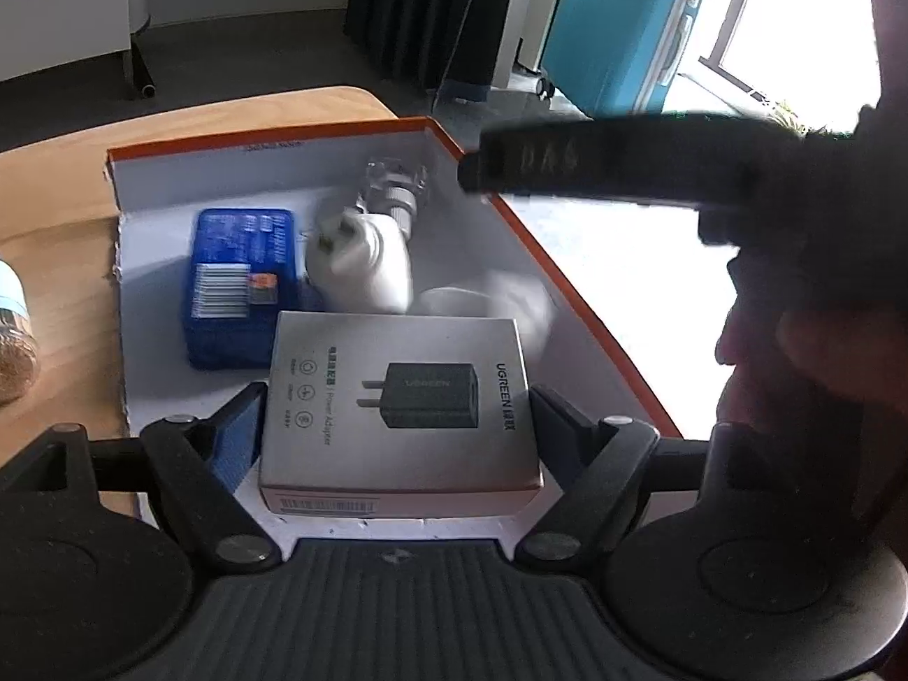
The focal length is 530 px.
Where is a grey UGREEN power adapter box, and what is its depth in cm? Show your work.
Location: (400, 412)
Opposite edges: (267, 412), (531, 421)
Size in pixels = √((531 − 267)² + (421 − 412)²) = 264 px
Actual size ≈ 7.1 cm
Distance from the camera = focal length × actual size ÷ size in pixels = 530 × 7.1 ÷ 264 = 14.3 cm
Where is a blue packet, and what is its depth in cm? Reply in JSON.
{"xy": [242, 287], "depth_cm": 24.5}
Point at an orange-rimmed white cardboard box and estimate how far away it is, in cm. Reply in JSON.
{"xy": [578, 300], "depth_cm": 26.3}
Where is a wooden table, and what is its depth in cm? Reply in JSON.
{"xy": [19, 189], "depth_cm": 32.2}
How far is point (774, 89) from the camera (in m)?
1.972
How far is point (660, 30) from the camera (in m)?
1.081
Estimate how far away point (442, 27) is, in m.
1.222
